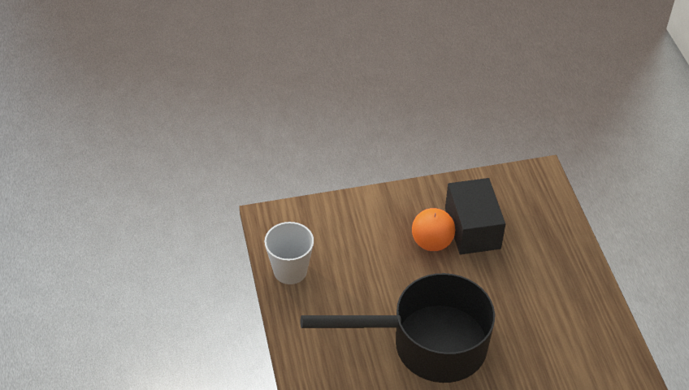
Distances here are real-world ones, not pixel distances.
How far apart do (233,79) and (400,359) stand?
1613mm

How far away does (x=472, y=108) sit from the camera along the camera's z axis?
10.977 ft

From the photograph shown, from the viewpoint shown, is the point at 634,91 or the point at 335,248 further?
the point at 634,91

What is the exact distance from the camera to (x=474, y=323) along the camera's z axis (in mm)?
2051

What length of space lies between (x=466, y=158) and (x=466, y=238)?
110.9 cm

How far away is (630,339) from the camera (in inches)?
80.21

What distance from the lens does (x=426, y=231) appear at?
2114 mm

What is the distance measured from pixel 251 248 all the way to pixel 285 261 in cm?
14.8

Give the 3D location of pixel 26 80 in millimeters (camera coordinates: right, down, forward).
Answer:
(-956, -345, 3406)

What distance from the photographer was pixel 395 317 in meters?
1.948

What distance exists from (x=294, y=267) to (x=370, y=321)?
0.202m

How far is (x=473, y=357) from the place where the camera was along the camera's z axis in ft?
6.342

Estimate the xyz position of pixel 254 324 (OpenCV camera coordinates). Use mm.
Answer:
(-224, 324, 2832)

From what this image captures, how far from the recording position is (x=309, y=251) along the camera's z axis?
2.047 meters

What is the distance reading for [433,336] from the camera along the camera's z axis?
2032 millimetres

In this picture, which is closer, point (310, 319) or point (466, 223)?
point (310, 319)
